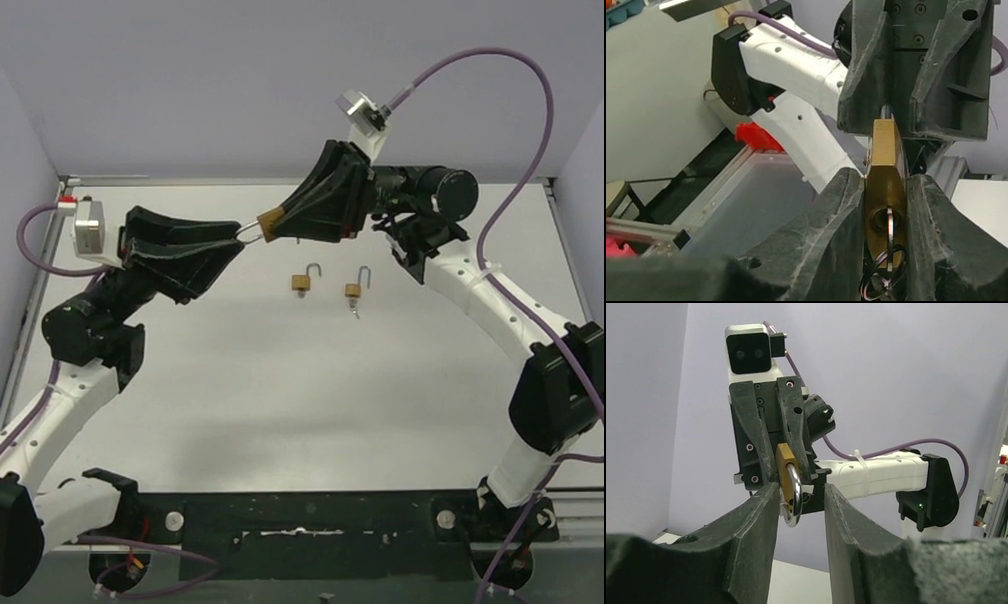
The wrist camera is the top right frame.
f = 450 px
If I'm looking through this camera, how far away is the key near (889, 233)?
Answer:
13cm
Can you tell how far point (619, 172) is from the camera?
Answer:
244cm
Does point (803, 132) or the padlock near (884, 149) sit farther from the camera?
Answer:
point (803, 132)
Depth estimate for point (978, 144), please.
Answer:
78cm
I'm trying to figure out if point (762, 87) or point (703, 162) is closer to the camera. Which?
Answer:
point (762, 87)
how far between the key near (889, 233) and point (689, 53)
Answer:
276cm
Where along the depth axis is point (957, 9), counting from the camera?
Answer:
22cm
